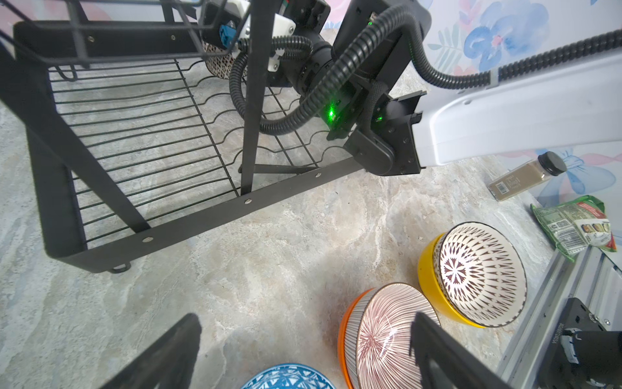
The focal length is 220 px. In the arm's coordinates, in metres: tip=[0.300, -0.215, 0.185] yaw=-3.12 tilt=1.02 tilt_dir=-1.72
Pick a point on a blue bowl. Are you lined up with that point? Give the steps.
Blue bowl: at (292, 376)
Where the gripper would land, going straight down: (262, 331)
Error right in the image ≈ 0.022 m
Error up in the image ≈ -0.031 m
Image right, in the arm's axes = (cos(yaw), sin(yaw)) = (cos(-3.12), sin(-3.12)) = (-1.000, -0.022)
Image up, in the arm's axes = (-sin(yaw), cos(yaw)) = (0.022, -1.000)
Move = error right * image right + error up * image up = 0.022 * (-1.000, -0.022) + (-0.031) * (0.022, -1.000) = (-0.023, 0.031) m
New position = tip + move = (0.300, -0.215) + (-0.023, 0.031) = (0.277, -0.184) m
Length of the move = sqrt((-0.023)^2 + 0.031^2) = 0.039 m
Lined up (within 0.02 m)? 0.039 >= 0.02, so no
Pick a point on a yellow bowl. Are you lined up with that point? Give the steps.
Yellow bowl: at (431, 288)
Where the gripper would land, going straight down: (262, 331)
Error right in the image ≈ 0.201 m
Error up in the image ≈ 0.043 m
Image right, in the arm's axes = (cos(yaw), sin(yaw)) = (cos(-3.12), sin(-3.12)) = (-1.000, -0.022)
Image up, in the arm's axes = (-sin(yaw), cos(yaw)) = (0.022, -1.000)
Move = error right * image right + error up * image up = 0.201 * (-1.000, -0.022) + 0.043 * (0.022, -1.000) = (-0.200, -0.047) m
New position = tip + move = (0.300, -0.215) + (-0.200, -0.047) = (0.100, -0.262) m
Length of the move = sqrt((-0.200)^2 + (-0.047)^2) = 0.205 m
Lined up (within 0.02 m)? 0.205 >= 0.02, so no
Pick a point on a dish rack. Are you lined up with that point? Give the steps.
Dish rack: at (150, 161)
Where the gripper would land, going straight down: (262, 331)
Error right in the image ≈ -0.162 m
Error up in the image ≈ 0.181 m
Image right, in the arm's axes = (cos(yaw), sin(yaw)) = (cos(-3.12), sin(-3.12)) = (-1.000, -0.022)
Image up, in the arm's axes = (-sin(yaw), cos(yaw)) = (0.022, -1.000)
Move = error right * image right + error up * image up = -0.162 * (-1.000, -0.022) + 0.181 * (0.022, -1.000) = (0.166, -0.177) m
New position = tip + move = (0.300, -0.215) + (0.166, -0.177) = (0.466, -0.392) m
Length of the move = sqrt(0.166^2 + (-0.177)^2) = 0.243 m
Lined up (within 0.02 m)? 0.243 >= 0.02, so no
